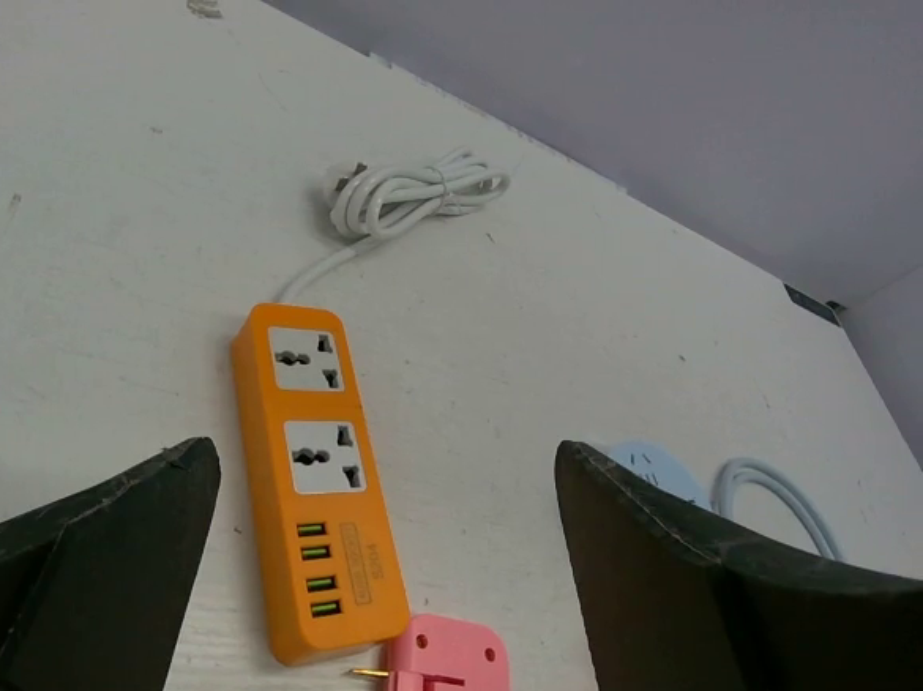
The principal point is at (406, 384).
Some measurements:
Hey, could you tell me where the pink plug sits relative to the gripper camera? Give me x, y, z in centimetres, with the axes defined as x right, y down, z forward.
[1.8, 12.0, 26.3]
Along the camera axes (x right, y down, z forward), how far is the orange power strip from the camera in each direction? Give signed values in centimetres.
[-2.7, 8.3, 23.8]
